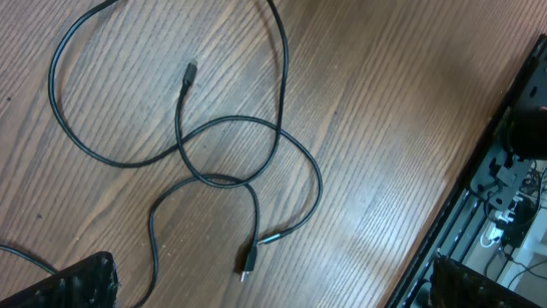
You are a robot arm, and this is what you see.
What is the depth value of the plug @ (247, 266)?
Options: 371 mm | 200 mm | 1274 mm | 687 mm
371 mm
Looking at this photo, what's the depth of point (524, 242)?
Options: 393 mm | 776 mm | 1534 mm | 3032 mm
1534 mm
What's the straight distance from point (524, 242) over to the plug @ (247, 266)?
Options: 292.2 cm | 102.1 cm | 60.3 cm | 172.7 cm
172.7 cm
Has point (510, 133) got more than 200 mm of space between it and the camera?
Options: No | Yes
Yes
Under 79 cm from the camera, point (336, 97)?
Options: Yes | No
Yes
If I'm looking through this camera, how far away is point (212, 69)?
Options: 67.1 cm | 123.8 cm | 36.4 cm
36.4 cm
